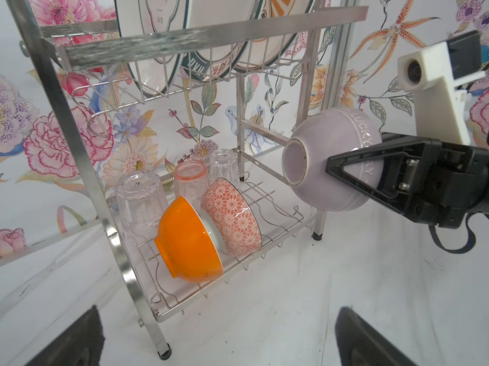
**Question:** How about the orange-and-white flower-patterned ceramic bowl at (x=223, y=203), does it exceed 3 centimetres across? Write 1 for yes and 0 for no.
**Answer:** 1

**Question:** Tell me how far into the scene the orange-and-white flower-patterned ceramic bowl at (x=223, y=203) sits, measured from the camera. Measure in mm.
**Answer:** 312 millimetres.

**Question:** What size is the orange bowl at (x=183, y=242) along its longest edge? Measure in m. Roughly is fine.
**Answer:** 0.10 metres.

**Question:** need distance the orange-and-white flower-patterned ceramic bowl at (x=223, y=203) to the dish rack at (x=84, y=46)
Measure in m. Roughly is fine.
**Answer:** 0.22 metres.

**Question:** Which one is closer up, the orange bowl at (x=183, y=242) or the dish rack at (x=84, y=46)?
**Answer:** The dish rack.

